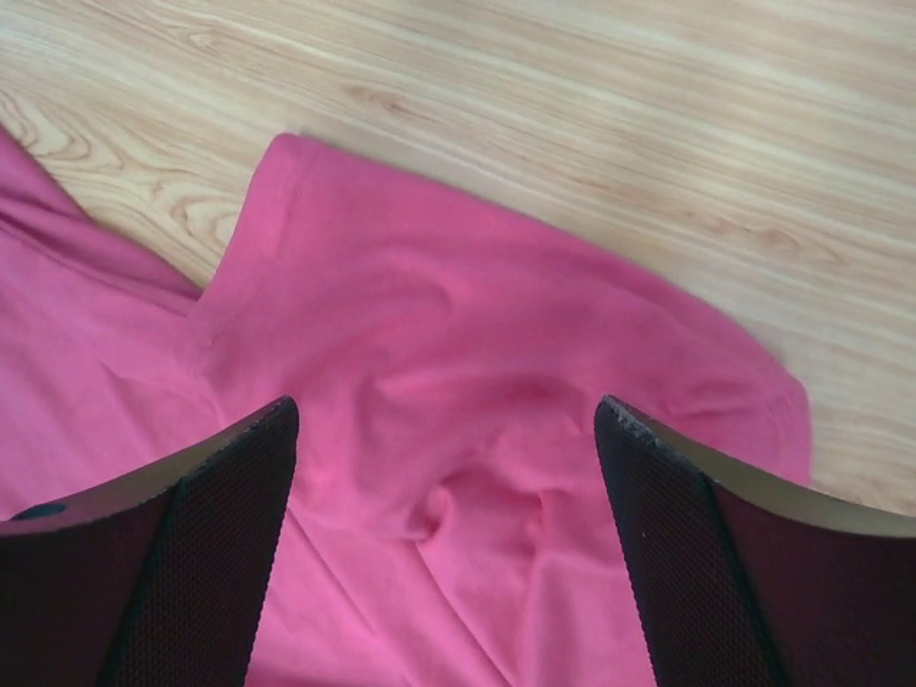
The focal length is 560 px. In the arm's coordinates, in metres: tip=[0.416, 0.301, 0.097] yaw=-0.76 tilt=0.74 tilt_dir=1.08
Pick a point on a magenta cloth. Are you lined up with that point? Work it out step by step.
Magenta cloth: at (447, 337)
Going straight down, the gripper lands at: (488, 369)
Error right in the picture ≈ -0.017 m
Error up in the picture ≈ 0.011 m
Picture right, in the arm's axes = (cos(yaw), sin(yaw)) = (cos(-0.76), sin(-0.76)) = (0.725, -0.689)
Picture up, in the arm's axes = (-sin(yaw), cos(yaw)) = (0.689, 0.725)
Move = error right · picture right + error up · picture up = -0.017 · (0.725, -0.689) + 0.011 · (0.689, 0.725) = (-0.005, 0.020) m
Goal = tip + move = (0.416, 0.301) + (-0.005, 0.020) = (0.411, 0.321) m
Length of the move = √((-0.005)² + 0.020²) = 0.021 m
Lined up (within 0.02 m)? 0.021 ≥ 0.02, so no
